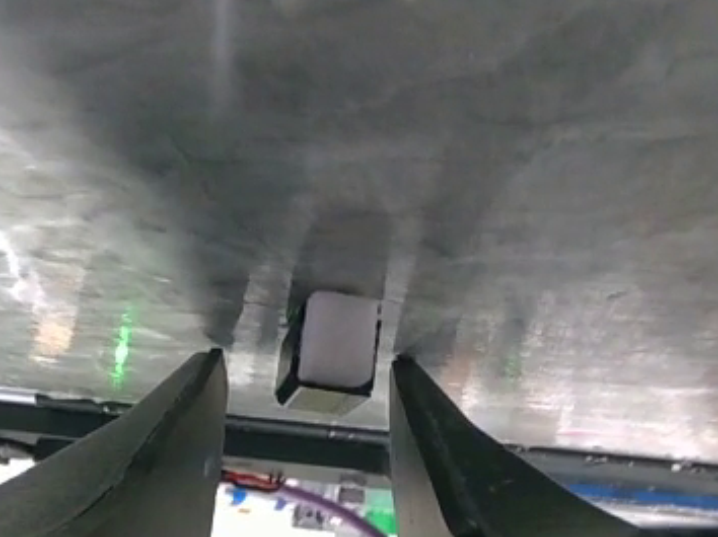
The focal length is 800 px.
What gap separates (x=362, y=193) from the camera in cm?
7.8

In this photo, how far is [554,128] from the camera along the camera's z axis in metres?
0.063

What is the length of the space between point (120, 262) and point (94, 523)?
4.5 centimetres

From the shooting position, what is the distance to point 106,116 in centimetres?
6.9

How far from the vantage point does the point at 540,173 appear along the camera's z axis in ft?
0.230

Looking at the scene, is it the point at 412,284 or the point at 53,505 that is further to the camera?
the point at 412,284

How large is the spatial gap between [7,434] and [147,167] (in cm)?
24.1

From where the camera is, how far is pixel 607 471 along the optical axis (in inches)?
9.57

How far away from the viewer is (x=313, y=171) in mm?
75

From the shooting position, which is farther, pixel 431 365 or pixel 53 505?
pixel 431 365

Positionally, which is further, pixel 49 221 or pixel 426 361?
pixel 426 361

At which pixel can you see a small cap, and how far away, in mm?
(333, 345), 109 mm

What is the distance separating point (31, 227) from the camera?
100mm

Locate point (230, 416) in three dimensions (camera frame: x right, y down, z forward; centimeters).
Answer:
(-4.2, 4.8, 25.6)

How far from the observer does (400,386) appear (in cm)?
12.5

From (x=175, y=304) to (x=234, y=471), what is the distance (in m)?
0.169

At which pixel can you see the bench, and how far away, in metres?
[607, 92], 0.057 metres

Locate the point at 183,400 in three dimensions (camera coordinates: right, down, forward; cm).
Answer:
(-2.6, 1.9, 11.5)

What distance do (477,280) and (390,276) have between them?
0.011 metres
